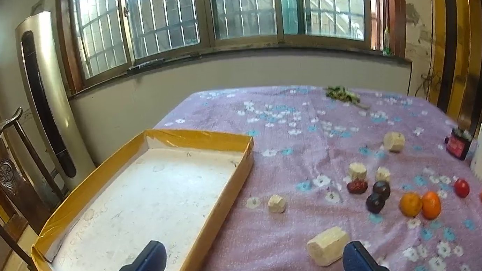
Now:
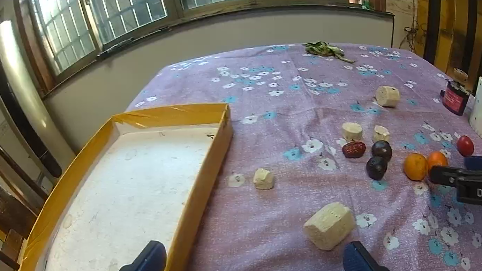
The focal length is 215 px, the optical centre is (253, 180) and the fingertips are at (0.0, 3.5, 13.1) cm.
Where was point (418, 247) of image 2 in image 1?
out of view
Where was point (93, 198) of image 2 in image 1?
[118, 199]
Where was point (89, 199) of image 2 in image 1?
[114, 199]
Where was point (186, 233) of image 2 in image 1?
[204, 241]
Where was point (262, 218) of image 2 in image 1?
[271, 235]
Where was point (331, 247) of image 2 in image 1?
[328, 263]
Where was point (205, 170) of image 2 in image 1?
[227, 190]
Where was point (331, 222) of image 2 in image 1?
[330, 240]
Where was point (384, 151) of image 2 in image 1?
[383, 190]
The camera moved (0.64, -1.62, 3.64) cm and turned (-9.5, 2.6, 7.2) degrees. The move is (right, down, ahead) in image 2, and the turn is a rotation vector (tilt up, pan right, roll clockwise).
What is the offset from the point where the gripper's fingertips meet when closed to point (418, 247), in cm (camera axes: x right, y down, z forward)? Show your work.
Match in image 1: out of view, so can't triangulate
Estimated depth ≈ 14.7 cm
Right of the camera ≈ 15.2 cm
Down from the camera ≈ 6.2 cm
From the fingertips = (right, down, depth) - fingertips = (15.2, 6.2, 14.7) - (0.0, 3.5, 13.1) = (15.2, 2.7, 1.6) cm
Between the fingers? no
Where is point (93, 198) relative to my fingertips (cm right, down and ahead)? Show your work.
Match in image 1: (118, 199)
Lens distortion: too large to triangulate
Estimated depth ≈ 24.0 cm
Right of the camera ≈ -22.5 cm
Down from the camera ≈ 2.6 cm
From the fingertips = (right, down, depth) - fingertips = (-22.5, 2.6, 24.0) - (0.0, 3.5, 13.1) = (-22.5, -0.9, 10.9) cm
Between the fingers? no
